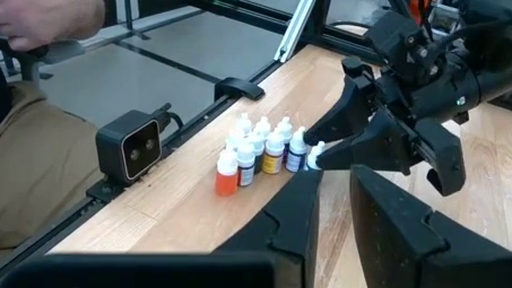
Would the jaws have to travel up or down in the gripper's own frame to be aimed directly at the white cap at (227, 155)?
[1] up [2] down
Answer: 2
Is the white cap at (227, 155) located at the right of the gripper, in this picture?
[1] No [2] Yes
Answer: 1
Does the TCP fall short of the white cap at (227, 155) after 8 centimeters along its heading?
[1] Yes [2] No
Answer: 1
